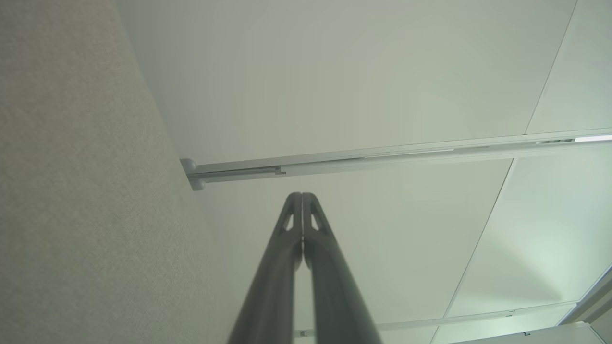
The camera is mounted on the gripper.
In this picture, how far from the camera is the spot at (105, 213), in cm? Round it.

Approx. 20 cm

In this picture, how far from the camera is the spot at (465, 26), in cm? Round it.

Approx. 56 cm

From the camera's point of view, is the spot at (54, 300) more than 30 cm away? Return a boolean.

False

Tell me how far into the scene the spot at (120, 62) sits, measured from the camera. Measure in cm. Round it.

Approx. 25 cm

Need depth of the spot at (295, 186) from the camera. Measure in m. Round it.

Approx. 0.75 m

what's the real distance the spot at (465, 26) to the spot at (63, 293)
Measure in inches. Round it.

Approx. 32 in

